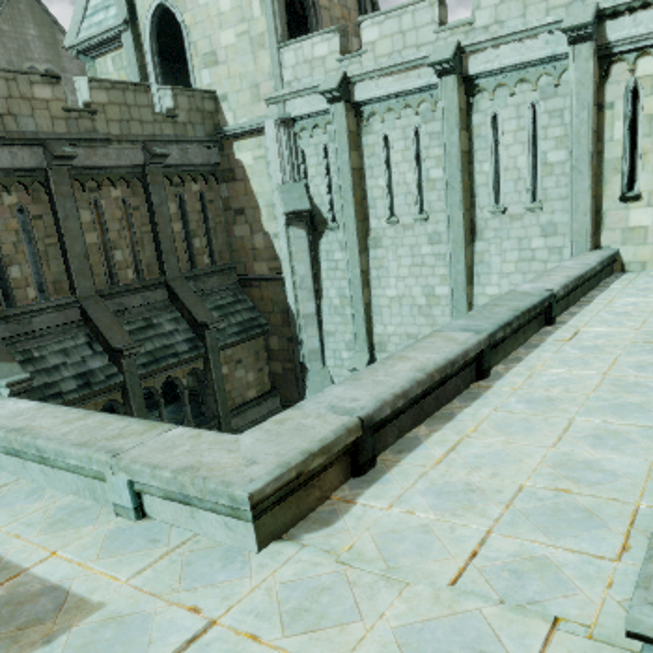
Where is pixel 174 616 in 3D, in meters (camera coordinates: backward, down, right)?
(-3.67, 1.89, -0.99)

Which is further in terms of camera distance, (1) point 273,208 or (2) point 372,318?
(1) point 273,208

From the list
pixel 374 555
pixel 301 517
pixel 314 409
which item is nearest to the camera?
pixel 374 555

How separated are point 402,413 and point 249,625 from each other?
3.00 m

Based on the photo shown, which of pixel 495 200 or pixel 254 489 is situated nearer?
pixel 254 489

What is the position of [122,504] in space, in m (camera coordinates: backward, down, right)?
(-5.07, 1.58, -1.80)

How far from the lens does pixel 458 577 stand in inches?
149

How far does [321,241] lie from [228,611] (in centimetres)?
1694

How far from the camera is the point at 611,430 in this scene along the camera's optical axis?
5874 millimetres

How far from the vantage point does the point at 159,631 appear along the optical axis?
3540 mm

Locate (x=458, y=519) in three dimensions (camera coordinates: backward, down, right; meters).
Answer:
(-4.47, 1.50, 1.01)

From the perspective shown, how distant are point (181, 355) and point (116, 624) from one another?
588 inches

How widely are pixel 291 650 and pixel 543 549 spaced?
1.89 meters

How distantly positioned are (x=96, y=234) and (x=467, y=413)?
13924mm

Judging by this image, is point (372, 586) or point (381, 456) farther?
point (381, 456)

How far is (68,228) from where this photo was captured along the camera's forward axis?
1641cm

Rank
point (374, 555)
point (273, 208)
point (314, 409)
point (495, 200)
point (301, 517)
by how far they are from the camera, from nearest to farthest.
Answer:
point (374, 555)
point (301, 517)
point (314, 409)
point (495, 200)
point (273, 208)

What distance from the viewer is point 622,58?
1430 cm

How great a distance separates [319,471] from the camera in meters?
4.88

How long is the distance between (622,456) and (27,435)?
567cm

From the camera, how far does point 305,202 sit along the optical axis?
19.3 meters

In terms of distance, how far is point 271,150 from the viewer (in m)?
19.7

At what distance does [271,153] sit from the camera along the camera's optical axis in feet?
64.8
